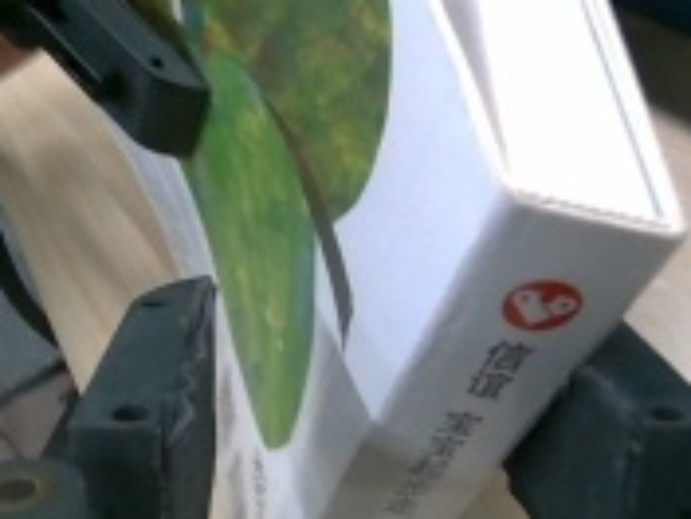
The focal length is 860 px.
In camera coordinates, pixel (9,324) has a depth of 1546 millimetres.
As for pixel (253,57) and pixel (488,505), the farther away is pixel (488,505).
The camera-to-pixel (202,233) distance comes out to 185 millimetres.
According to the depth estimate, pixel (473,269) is 68 millimetres from the camera.
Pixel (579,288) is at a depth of 71 millimetres.
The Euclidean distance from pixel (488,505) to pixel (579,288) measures 113 millimetres.
